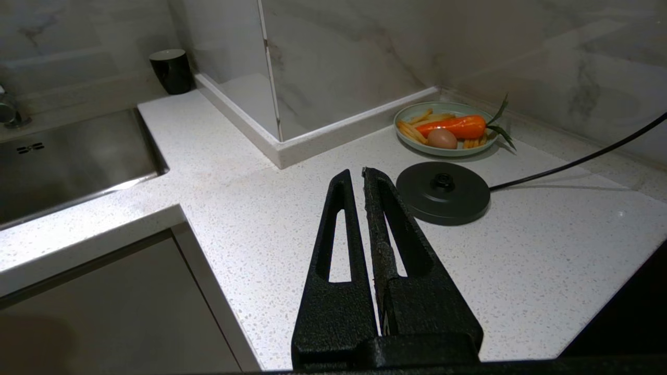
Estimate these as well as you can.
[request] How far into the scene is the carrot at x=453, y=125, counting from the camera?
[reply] approx. 60.3 centimetres
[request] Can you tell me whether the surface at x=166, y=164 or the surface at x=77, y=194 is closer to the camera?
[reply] the surface at x=166, y=164
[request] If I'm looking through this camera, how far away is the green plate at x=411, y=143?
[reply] approx. 60.3 centimetres
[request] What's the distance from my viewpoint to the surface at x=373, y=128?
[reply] approx. 67.4 centimetres
